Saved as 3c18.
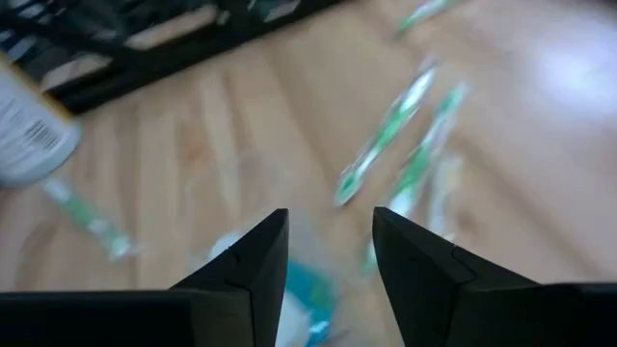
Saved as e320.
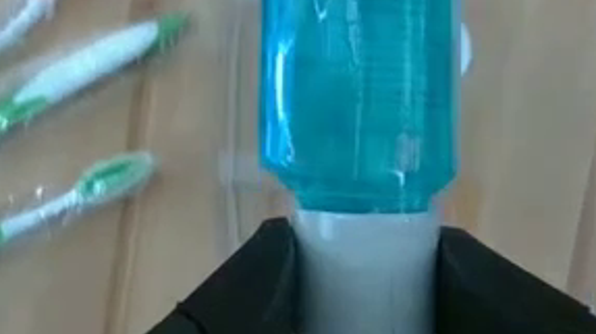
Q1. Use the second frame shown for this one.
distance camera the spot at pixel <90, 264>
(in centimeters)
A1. The spot at pixel <90, 264> sits about 27.1 cm away.

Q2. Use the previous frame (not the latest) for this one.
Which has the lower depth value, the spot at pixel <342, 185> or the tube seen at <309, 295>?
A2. The tube seen at <309, 295> sits closer.

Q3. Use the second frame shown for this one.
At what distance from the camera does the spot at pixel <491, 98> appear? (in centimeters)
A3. It's 27.5 cm away.

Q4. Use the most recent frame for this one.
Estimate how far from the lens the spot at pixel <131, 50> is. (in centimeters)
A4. Roughly 25.7 cm.

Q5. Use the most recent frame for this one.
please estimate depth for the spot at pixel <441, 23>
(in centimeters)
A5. It's roughly 9.6 cm from the lens.

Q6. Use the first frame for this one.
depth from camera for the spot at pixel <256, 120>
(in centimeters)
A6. Approximately 34.7 cm.

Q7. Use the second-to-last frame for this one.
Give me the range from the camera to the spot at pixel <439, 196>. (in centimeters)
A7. 23.7 cm, roughly.

